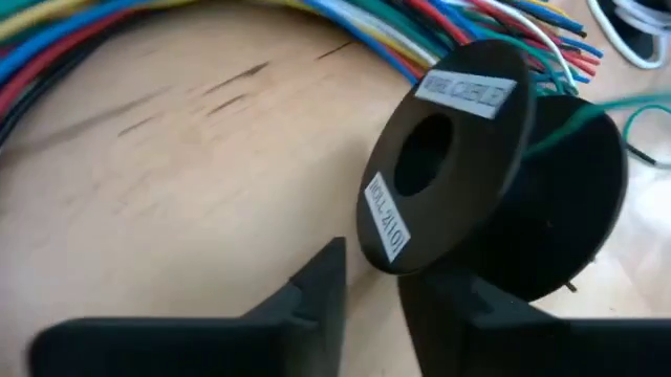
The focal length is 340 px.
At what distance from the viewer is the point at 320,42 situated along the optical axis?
0.126 metres

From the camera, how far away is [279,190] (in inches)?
4.20

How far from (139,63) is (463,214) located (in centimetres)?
9.6

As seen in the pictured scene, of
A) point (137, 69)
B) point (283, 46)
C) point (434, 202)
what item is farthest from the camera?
point (283, 46)

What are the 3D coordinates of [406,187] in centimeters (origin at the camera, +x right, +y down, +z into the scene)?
(1.8, -0.1, 8.9)

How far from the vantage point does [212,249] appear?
94mm

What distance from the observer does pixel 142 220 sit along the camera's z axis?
88mm

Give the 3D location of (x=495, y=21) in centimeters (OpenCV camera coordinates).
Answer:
(7.2, -7.8, 15.5)

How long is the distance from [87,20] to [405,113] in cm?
8.5

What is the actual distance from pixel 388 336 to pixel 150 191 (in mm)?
85

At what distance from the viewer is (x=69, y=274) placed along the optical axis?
0.260 feet

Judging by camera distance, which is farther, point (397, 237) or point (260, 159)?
point (260, 159)

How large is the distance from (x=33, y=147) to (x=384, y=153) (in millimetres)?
90

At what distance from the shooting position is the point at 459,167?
0.071 metres

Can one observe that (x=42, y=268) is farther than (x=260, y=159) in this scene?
No

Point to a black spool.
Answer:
(446,152)

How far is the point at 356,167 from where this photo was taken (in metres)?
0.121

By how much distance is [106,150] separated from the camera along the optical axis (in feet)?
0.289
